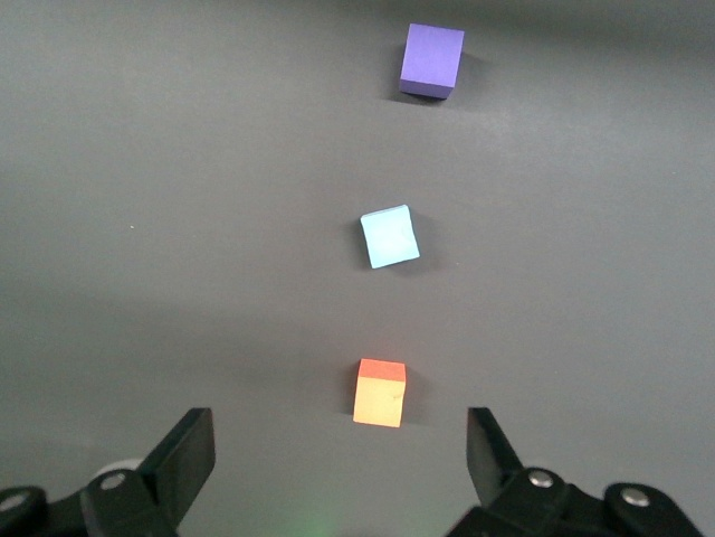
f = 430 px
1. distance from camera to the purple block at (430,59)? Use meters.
I'd say 0.478 meters.
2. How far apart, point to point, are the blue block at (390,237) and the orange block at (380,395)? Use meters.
About 0.197 meters.
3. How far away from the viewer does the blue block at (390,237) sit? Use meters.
Close to 0.518 meters.
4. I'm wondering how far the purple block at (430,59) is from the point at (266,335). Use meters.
Looks like 0.406 meters.
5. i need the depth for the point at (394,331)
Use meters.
Estimated at 0.590 meters.
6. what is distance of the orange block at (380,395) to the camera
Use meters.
It's roughly 0.542 meters from the lens.
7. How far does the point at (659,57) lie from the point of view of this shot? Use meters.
I'd estimate 0.514 meters.
